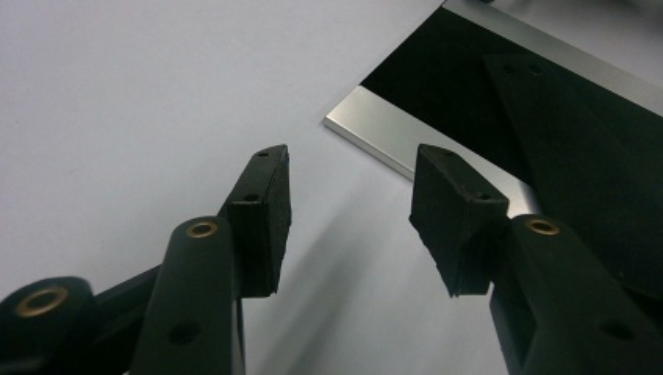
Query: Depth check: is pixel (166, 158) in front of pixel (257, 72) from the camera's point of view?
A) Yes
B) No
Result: A) Yes
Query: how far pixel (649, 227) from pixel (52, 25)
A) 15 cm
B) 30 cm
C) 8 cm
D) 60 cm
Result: B) 30 cm
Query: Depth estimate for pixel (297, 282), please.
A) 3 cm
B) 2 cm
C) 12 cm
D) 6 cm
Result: C) 12 cm
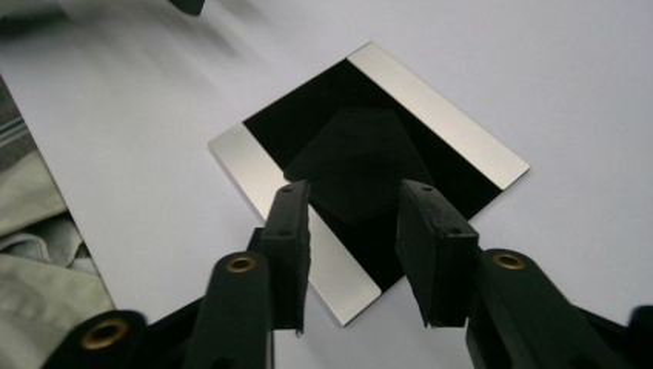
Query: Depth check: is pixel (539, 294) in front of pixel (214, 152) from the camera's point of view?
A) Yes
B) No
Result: A) Yes
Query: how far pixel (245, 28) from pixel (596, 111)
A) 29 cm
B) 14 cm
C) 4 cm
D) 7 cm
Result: A) 29 cm
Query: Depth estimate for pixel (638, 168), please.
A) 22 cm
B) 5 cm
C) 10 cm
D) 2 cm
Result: A) 22 cm
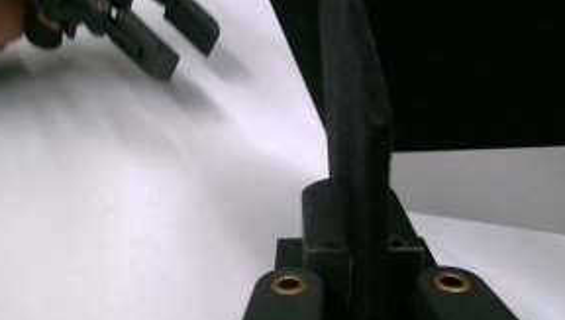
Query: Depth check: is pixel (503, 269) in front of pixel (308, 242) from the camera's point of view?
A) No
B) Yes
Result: A) No
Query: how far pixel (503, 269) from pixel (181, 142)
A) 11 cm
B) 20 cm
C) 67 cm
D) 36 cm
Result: B) 20 cm
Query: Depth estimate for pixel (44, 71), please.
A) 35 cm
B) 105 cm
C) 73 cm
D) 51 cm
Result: A) 35 cm
